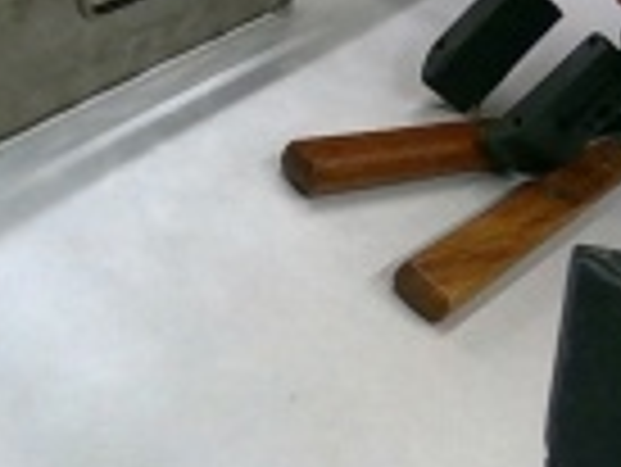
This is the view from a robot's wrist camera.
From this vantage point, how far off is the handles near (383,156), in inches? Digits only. 10.6
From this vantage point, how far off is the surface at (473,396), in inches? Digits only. 9.2
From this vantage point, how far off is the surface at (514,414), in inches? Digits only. 9.2
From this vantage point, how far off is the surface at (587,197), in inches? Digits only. 11.4
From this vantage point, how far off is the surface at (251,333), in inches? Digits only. 8.8
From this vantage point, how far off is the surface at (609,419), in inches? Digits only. 3.8
